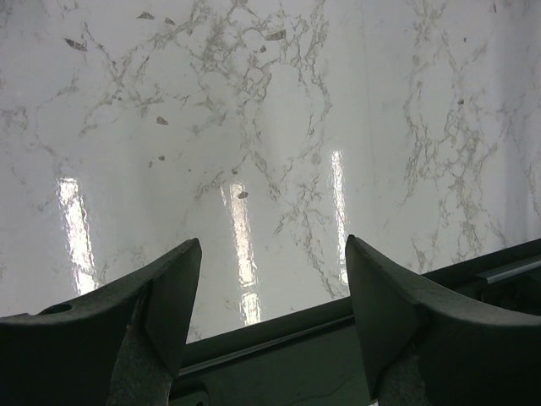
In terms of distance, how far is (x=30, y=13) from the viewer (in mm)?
258

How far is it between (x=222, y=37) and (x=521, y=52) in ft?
1.543

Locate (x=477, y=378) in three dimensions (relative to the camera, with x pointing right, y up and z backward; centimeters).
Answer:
(3.6, -3.1, -5.8)

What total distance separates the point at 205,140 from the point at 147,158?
0.056 metres

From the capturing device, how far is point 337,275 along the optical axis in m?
0.393

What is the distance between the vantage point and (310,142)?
1.200 feet

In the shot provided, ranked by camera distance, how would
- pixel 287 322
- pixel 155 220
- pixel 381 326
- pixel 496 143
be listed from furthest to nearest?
pixel 496 143, pixel 287 322, pixel 155 220, pixel 381 326

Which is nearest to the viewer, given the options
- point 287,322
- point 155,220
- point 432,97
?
point 155,220

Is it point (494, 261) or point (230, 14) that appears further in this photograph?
point (494, 261)

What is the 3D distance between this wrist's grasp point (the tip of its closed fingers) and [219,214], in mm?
189

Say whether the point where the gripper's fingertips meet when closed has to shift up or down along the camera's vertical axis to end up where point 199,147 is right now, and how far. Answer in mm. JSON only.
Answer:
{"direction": "up", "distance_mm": 73}

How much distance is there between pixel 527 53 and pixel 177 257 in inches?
24.69

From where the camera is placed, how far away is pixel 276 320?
366 mm

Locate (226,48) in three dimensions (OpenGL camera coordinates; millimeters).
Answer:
(-47, 152, -322)

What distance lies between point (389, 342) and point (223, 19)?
32.4 centimetres

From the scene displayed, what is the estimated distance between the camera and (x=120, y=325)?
0.241ft

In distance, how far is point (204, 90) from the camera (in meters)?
0.316

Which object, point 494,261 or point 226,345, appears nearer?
point 226,345

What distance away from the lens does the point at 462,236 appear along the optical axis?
0.477 meters

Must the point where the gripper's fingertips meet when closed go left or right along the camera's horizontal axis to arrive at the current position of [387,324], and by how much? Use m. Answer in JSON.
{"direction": "right", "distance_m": 0.034}

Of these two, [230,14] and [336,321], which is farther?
[336,321]

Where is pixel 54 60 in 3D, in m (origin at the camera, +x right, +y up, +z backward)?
(-0.179, 0.117, -0.266)

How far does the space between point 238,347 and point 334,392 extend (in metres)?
0.142

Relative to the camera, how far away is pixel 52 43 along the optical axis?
0.870 feet

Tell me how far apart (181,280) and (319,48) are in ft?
1.061

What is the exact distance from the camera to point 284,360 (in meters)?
0.370

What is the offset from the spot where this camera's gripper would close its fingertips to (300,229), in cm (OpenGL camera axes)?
(3.0, -0.9, -22.0)
